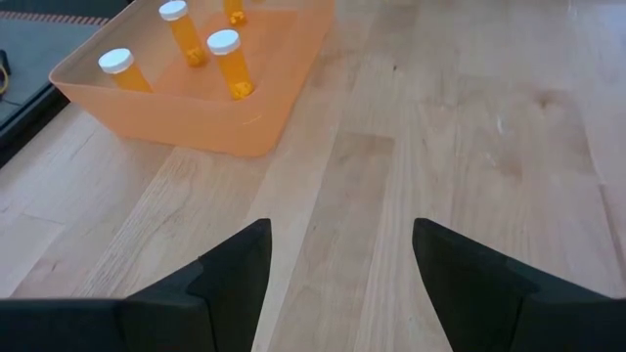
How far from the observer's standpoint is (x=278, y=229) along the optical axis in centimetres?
22.2

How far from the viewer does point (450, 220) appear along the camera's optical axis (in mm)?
212

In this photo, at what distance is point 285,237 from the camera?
21.9 cm

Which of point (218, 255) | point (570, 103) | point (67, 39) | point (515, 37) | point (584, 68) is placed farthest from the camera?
point (67, 39)

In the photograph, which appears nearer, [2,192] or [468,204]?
[468,204]

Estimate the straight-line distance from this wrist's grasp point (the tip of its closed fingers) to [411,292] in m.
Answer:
0.103

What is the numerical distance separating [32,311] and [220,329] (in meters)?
0.036

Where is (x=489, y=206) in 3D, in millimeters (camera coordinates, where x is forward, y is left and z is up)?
(214, -118, -19)

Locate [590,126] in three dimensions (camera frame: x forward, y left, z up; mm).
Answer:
(242, -212, 41)

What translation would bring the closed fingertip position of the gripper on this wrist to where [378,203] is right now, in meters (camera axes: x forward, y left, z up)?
(0.116, -0.034, 0.001)

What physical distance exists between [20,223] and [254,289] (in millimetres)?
274

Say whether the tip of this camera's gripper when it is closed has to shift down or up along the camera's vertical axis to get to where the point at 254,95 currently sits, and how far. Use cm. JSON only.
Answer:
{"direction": "up", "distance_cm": 7.5}

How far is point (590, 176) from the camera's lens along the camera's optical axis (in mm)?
218

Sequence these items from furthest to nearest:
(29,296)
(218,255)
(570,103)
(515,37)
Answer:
(515,37) > (570,103) > (29,296) > (218,255)

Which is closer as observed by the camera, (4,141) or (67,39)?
(4,141)

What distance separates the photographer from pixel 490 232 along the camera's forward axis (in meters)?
0.203

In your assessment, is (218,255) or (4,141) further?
(4,141)

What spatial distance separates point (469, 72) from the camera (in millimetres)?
293

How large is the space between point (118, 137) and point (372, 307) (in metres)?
0.271

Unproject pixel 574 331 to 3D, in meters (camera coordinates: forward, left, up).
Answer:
(0.048, -0.039, -0.023)

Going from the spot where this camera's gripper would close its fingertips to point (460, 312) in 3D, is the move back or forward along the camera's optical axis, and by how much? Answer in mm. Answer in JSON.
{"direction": "back", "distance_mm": 31}

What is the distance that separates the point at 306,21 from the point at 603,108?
255 mm

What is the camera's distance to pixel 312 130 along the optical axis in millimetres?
273

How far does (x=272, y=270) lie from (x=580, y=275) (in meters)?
0.184

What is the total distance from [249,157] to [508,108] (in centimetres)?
22.0

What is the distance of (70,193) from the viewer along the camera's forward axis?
26.3 centimetres

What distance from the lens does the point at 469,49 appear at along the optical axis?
1.025ft
